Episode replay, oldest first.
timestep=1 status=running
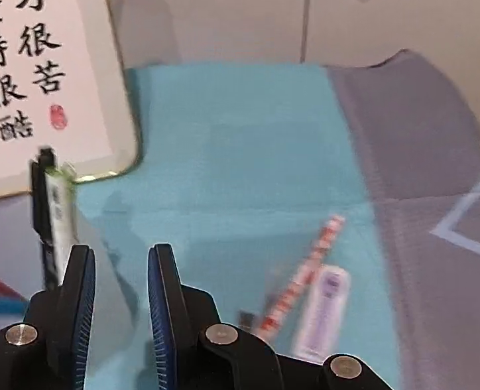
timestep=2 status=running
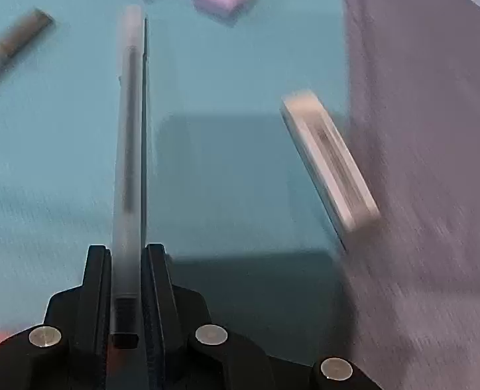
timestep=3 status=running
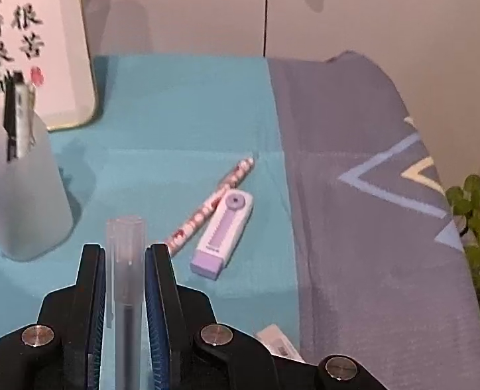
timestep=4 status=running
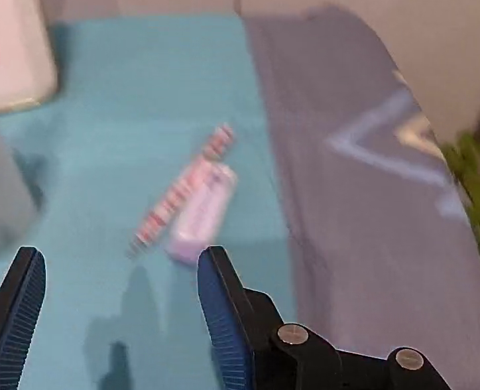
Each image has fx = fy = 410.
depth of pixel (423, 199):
11.7 inches
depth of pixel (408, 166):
12.5 inches
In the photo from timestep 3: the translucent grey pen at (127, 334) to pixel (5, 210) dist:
6.6 inches
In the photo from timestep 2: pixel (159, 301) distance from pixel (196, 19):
5.6 inches
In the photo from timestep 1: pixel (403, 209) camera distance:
12.2 inches
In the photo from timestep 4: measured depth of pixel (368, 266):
10.4 inches
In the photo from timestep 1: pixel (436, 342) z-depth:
9.6 inches
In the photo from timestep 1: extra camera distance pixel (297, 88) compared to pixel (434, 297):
5.3 inches
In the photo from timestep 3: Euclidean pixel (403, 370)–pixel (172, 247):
7.5 inches
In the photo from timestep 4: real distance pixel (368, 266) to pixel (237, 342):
7.8 inches
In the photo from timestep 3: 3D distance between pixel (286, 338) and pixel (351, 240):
4.0 inches
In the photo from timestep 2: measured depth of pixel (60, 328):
3.2 inches
